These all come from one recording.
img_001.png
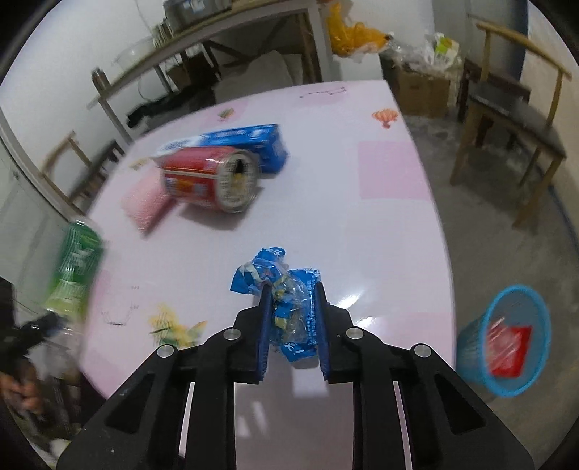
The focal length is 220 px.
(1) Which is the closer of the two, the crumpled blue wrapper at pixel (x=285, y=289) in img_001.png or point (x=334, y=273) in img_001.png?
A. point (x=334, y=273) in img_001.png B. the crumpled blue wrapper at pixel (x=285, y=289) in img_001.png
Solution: B. the crumpled blue wrapper at pixel (x=285, y=289) in img_001.png
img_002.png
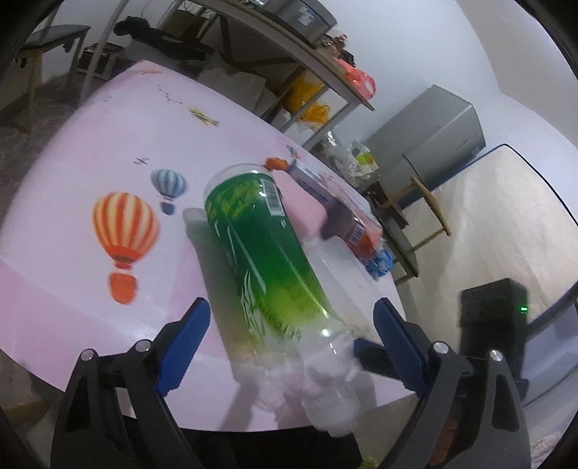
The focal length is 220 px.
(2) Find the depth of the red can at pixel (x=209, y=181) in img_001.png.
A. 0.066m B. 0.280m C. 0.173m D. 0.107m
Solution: C. 0.173m
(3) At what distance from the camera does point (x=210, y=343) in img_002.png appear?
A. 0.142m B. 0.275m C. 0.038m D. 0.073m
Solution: A. 0.142m
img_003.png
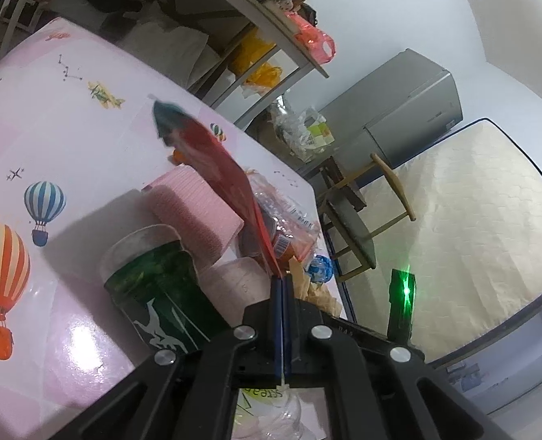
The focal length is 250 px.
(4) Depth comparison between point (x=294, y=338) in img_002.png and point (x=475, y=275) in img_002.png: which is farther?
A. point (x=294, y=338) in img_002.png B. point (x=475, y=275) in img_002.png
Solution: B. point (x=475, y=275) in img_002.png
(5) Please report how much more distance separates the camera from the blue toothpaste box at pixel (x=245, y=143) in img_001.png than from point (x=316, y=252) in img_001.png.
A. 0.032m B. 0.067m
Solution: A. 0.032m
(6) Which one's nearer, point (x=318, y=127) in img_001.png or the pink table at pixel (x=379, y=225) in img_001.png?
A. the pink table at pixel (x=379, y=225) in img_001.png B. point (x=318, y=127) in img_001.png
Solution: A. the pink table at pixel (x=379, y=225) in img_001.png
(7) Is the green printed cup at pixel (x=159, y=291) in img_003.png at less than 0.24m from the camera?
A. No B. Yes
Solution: B. Yes
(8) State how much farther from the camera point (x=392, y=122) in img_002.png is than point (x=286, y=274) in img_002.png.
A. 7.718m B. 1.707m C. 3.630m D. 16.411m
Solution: B. 1.707m
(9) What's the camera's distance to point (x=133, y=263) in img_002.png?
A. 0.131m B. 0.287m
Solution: A. 0.131m
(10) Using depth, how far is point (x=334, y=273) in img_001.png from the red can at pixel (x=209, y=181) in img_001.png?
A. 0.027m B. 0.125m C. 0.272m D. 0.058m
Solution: B. 0.125m
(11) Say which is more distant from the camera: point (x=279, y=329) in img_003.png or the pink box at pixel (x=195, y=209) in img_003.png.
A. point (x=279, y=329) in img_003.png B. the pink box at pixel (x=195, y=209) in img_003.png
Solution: B. the pink box at pixel (x=195, y=209) in img_003.png
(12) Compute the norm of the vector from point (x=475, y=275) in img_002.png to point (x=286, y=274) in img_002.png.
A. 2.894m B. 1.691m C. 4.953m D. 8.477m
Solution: B. 1.691m
